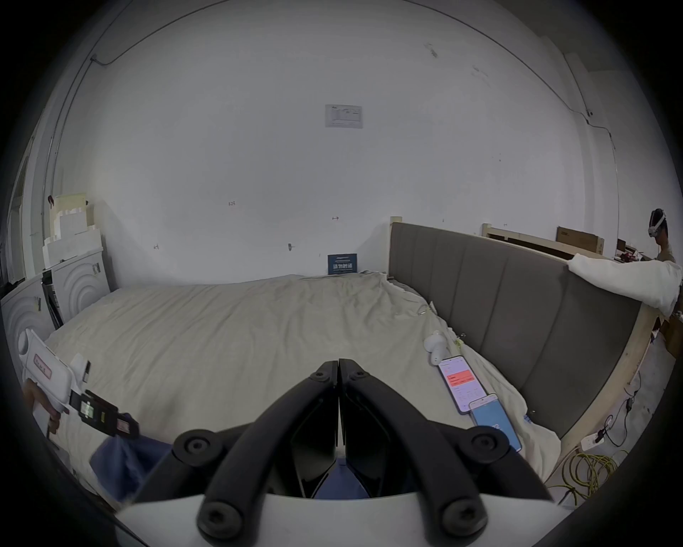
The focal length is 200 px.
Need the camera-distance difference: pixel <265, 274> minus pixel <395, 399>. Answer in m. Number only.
1.097

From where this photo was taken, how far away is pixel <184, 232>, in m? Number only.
1.003

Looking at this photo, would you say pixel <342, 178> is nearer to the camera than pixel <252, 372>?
no

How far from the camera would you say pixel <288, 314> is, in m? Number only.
0.712

